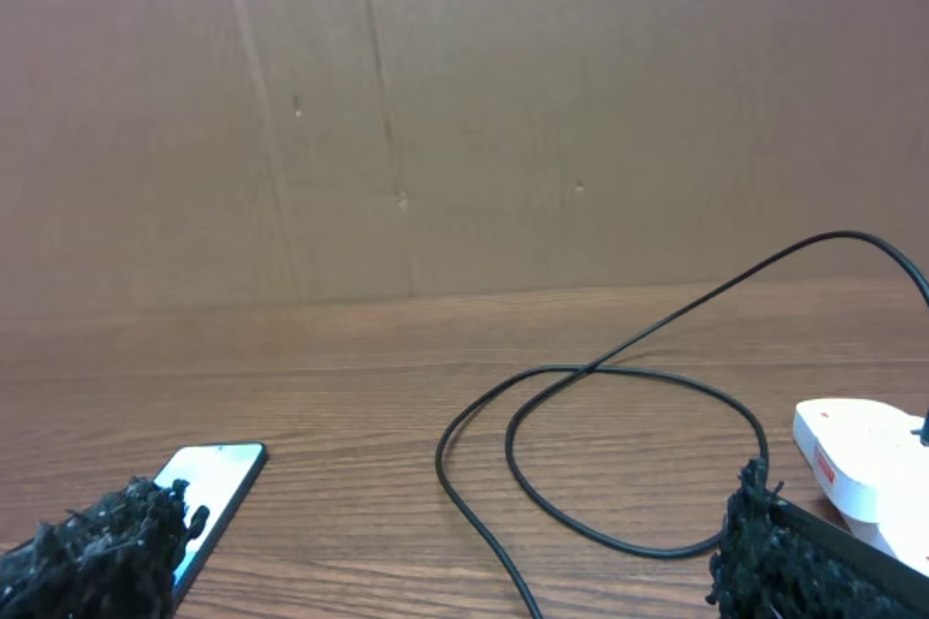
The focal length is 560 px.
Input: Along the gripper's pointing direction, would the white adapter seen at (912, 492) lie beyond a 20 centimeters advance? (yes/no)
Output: no
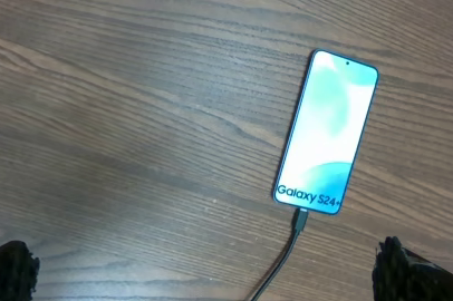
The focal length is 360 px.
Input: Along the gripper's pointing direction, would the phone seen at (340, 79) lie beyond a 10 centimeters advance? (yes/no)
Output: yes
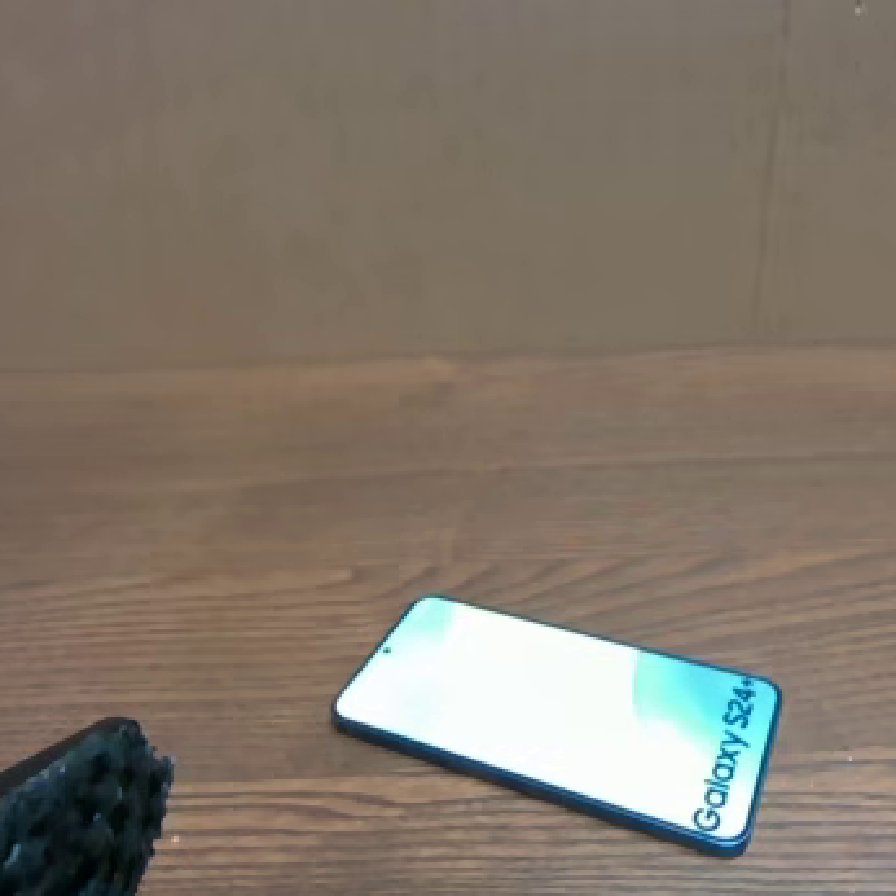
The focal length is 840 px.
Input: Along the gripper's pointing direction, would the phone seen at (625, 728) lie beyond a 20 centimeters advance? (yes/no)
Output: no
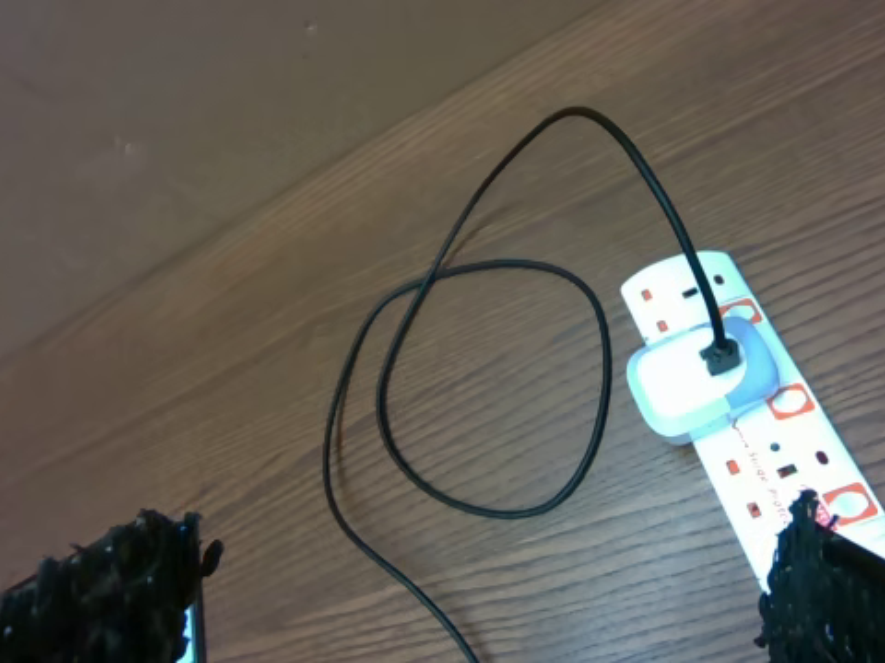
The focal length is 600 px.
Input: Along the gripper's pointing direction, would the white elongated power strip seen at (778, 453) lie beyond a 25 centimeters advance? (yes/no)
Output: no
